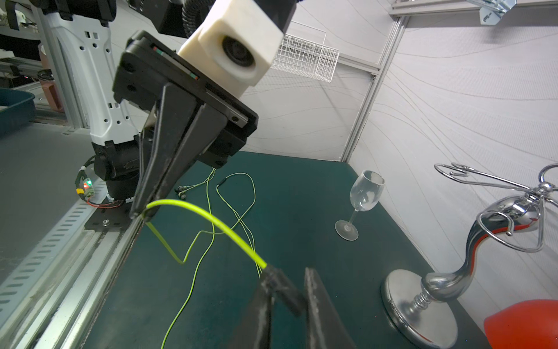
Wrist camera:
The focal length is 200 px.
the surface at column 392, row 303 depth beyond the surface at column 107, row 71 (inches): 3.5
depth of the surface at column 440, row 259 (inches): 22.2
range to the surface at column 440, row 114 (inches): 22.9
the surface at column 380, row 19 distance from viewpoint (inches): 27.6
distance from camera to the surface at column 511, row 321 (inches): 10.2
